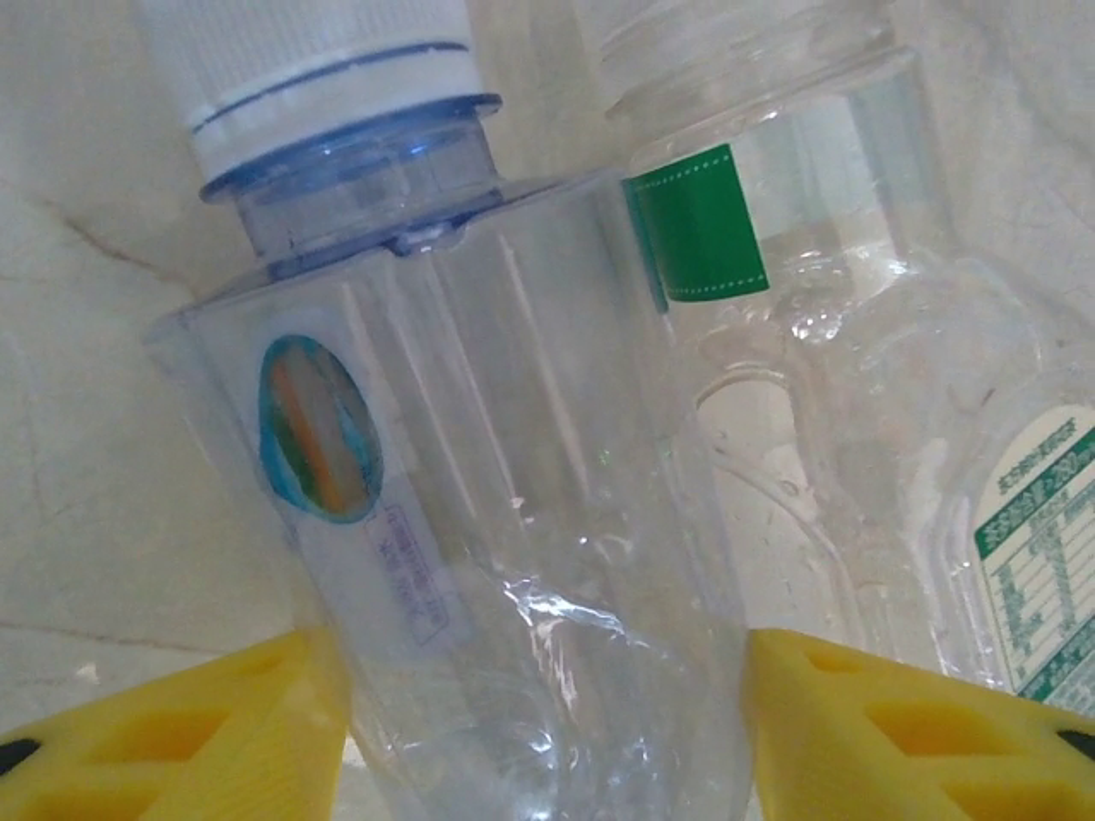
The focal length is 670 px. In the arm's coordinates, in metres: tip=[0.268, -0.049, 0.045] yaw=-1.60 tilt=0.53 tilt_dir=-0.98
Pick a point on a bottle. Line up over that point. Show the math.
Bottle: at (892, 385)
Where the gripper would land: (543, 666)
Error right in the picture ≈ 0.095 m
Error up in the picture ≈ 0.033 m
Picture right, in the arm's axes = (cos(yaw), sin(yaw)) = (cos(-1.60), sin(-1.60)) = (-0.029, -1.000)
Picture up, in the arm's axes = (-sin(yaw), cos(yaw)) = (1.000, -0.029)
Move = error right × picture right + error up × picture up = 0.095 × (-0.029, -1.000) + 0.033 × (1.000, -0.029) = (0.030, -0.096) m
Target = tip + move = (0.268, -0.049) + (0.030, -0.096) = (0.298, -0.145) m
Length of the move = √(0.030² + (-0.096)²) = 0.101 m
Lined up to begin with (within 0.02 m)? 0.101 ≥ 0.02, so no
